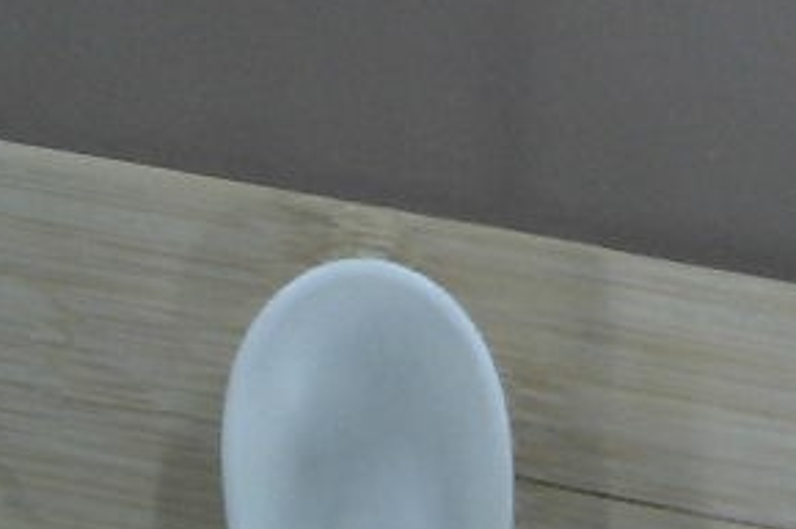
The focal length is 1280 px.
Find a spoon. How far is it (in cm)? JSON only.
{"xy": [367, 444], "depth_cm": 16.6}
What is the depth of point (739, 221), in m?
0.198
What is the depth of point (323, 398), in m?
0.167
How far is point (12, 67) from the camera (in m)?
0.202
